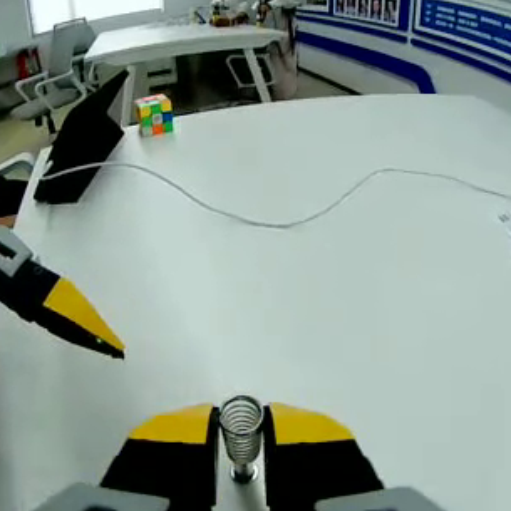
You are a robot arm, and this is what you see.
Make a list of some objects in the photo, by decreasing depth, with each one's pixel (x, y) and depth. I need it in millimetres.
1. gray mesh chair: [237, 64]; 2142 mm
2. gray mesh chair: [59, 86]; 2064 mm
3. white table: [134, 47]; 1644 mm
4. colorful puzzle cube: [154, 113]; 554 mm
5. black laptop: [89, 133]; 485 mm

